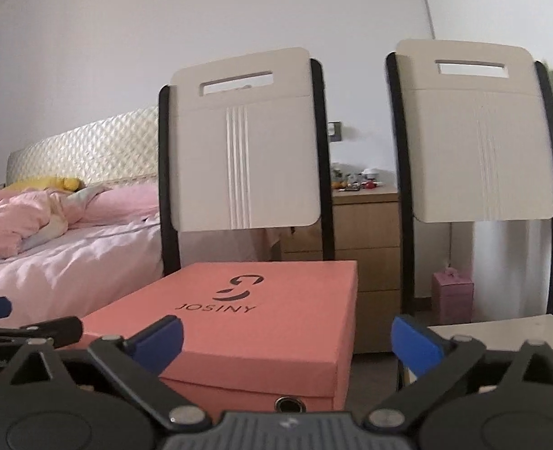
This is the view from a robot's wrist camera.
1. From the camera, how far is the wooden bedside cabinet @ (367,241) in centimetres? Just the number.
102.5
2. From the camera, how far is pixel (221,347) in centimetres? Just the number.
27.5
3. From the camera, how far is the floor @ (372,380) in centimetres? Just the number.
102.2
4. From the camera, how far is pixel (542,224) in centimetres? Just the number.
58.1
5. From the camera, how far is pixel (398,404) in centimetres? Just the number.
5.8
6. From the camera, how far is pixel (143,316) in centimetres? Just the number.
35.2
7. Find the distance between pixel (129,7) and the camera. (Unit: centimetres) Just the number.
153.2
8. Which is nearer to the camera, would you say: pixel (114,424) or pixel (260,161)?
pixel (114,424)
